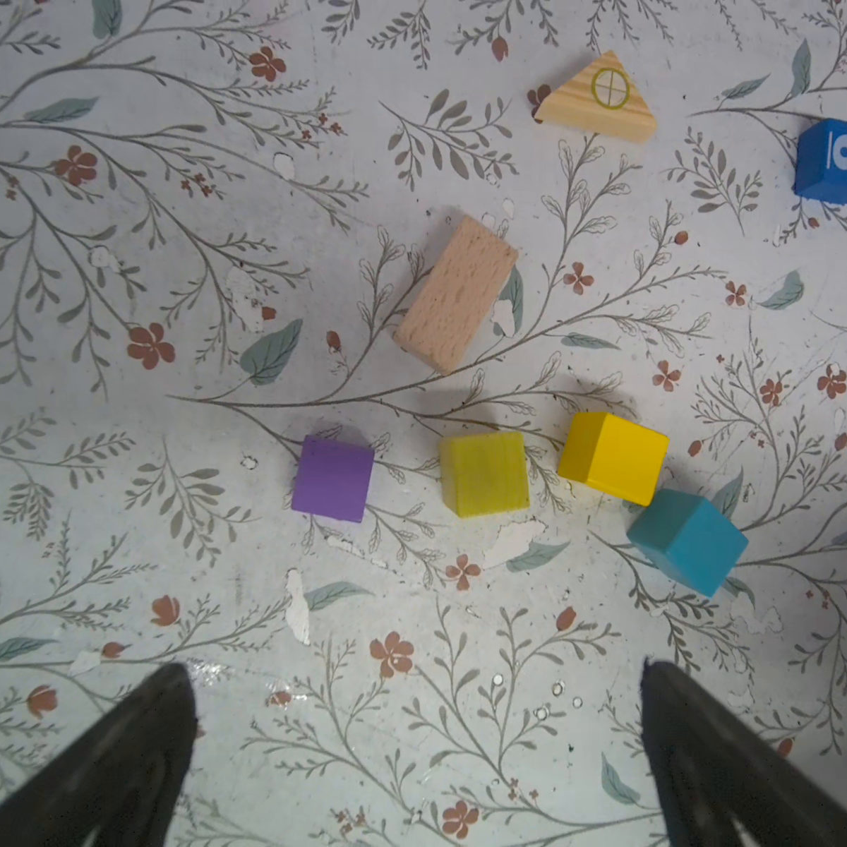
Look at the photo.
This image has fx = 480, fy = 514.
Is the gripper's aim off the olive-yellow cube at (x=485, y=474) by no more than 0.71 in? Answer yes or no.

no

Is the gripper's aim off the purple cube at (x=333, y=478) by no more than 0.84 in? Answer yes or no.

no

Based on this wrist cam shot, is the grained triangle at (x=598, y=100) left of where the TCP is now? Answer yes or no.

no

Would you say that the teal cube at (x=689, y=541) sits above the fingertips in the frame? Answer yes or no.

yes

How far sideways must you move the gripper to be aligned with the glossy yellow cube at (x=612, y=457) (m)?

right 0.081 m

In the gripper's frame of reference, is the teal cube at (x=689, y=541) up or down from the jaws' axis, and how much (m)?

down 0.047 m

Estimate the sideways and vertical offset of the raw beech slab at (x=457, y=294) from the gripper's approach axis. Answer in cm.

right 1.7 cm; up 4.0 cm

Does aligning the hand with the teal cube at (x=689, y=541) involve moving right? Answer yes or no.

yes

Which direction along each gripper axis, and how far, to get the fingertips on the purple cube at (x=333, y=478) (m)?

left 0.035 m; down 0.021 m; forward 0.105 m

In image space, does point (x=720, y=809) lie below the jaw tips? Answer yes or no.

yes

